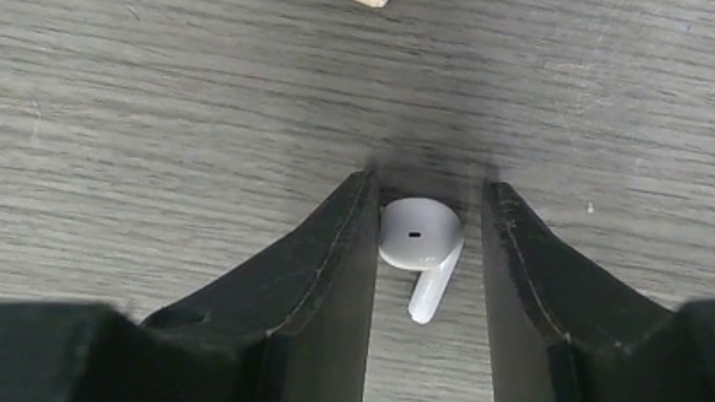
distance from camera to the tiny white earbud seen at column 423, row 232, in cm? Leave out the unit.
=> 14.7
